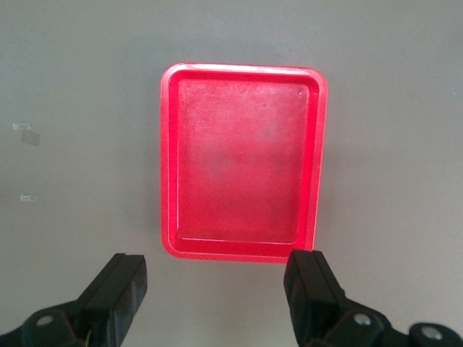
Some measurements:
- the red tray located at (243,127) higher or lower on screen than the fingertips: higher
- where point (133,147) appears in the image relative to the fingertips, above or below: above
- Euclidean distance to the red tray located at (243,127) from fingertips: 0.40 metres
